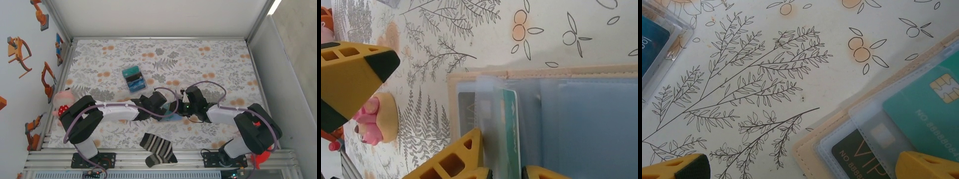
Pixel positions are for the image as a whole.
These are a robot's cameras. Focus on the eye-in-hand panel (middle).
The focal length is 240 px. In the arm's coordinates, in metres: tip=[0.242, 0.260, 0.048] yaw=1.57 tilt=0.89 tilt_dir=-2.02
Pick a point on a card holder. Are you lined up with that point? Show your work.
Card holder: at (613, 129)
Going straight down, the gripper lands at: (558, 155)
Gap right in the image: about 0.026 m
Gap up in the image: about 0.019 m
Image right, in the arm's axes = (cos(yaw), sin(yaw)) = (cos(1.57), sin(1.57)) = (0.001, 1.000)
Image up, in the arm's axes = (-sin(yaw), cos(yaw)) = (-1.000, 0.001)
Move = gap right * image right + gap up * image up = 0.026 * (0.001, 1.000) + 0.019 * (-1.000, 0.001) = (-0.019, 0.026) m
Goal = tip + move = (0.242, 0.260) + (-0.019, 0.026) = (0.223, 0.286) m
Length of the move = sqrt((-0.019)^2 + 0.026^2) = 0.032 m
Lined up (within 0.02 m)? 0.032 >= 0.02, so no
